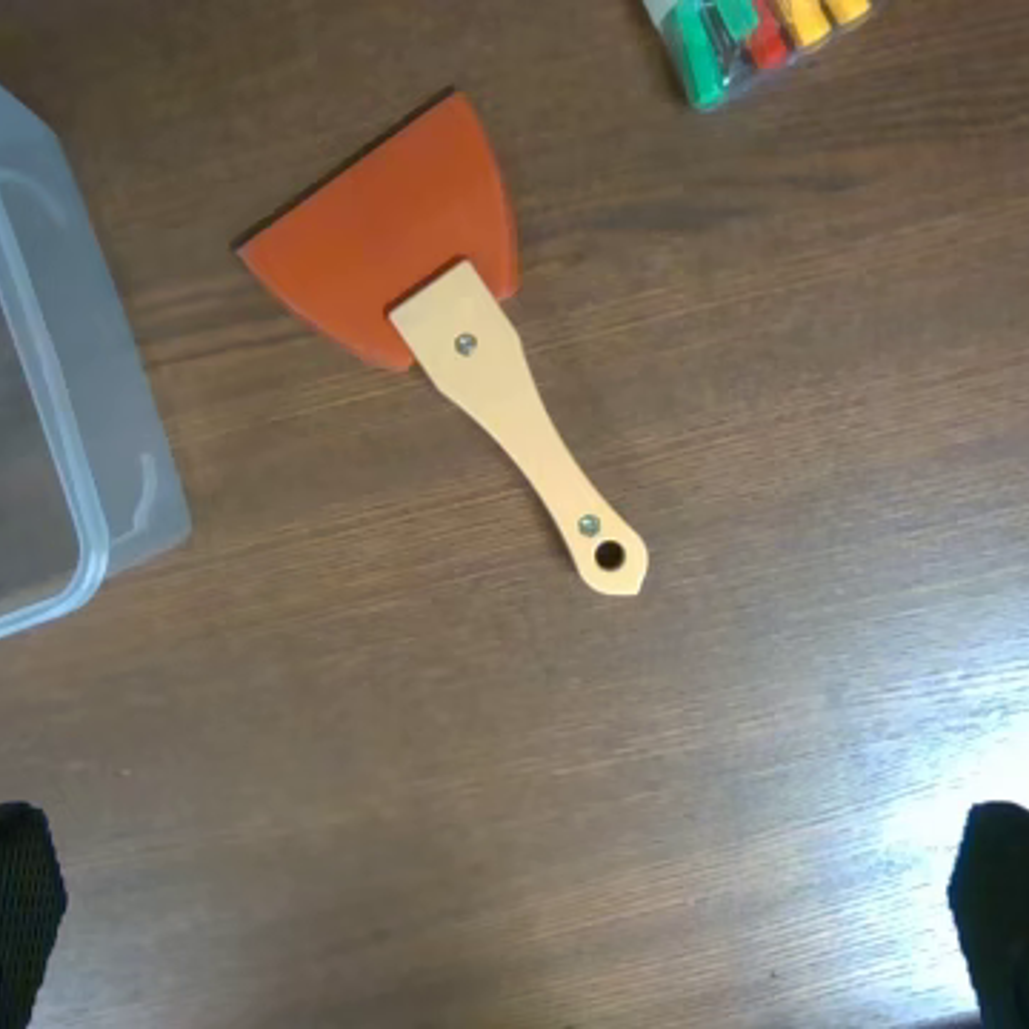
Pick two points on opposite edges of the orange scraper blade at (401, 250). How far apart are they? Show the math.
Real span ≈ 8.4 cm
Edges: (308, 319), (499, 179)
Span in pixels = √((499 - 308)² + (319 - 179)²) = 237 px
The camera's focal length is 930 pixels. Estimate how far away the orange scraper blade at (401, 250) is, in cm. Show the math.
Distance = focal length · real span / span in pixels = 930 · 8.4 / 237 = 33.0 cm
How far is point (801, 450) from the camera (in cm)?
33.5
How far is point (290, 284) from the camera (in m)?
0.33
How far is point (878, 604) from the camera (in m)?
0.34
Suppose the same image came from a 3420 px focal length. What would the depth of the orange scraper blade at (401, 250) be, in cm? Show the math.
Distance = focal length · real span / span in pixels = 3420 · 8.4 / 237 = 121.2 cm
